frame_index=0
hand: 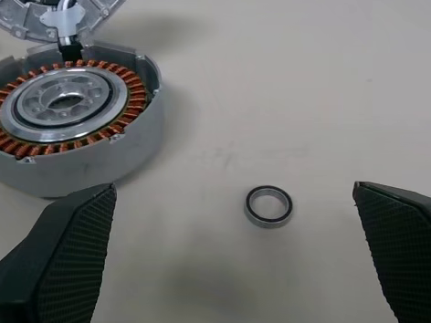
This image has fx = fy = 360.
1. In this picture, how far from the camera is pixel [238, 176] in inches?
6.5
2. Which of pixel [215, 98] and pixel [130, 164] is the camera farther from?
pixel [215, 98]
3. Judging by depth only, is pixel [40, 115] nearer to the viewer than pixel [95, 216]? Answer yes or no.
no
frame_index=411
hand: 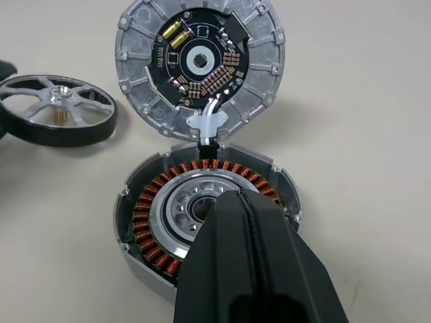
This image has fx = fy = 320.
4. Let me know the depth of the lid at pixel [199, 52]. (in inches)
7.0
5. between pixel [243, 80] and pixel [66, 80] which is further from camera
pixel [66, 80]
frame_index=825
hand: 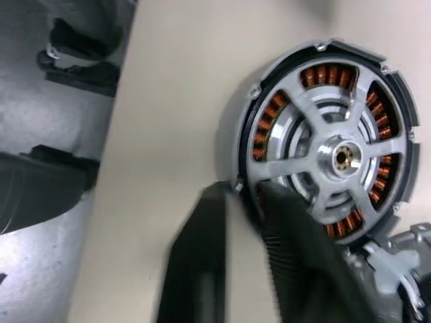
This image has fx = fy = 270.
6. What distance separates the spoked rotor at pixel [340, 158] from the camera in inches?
4.4
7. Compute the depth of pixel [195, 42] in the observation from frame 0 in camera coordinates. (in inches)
9.6
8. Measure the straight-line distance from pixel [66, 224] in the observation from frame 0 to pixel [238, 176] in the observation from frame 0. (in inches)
4.0
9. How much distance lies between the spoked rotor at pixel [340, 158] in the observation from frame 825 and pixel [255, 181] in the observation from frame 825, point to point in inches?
1.5
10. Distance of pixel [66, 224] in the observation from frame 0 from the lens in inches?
2.8
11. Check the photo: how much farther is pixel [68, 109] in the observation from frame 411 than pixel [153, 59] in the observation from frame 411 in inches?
1.8
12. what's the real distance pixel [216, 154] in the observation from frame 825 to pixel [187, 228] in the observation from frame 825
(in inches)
2.5
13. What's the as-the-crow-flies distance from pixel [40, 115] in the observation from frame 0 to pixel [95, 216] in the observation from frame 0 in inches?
3.8
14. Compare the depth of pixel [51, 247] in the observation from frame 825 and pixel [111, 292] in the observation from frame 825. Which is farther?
pixel [51, 247] in the observation from frame 825
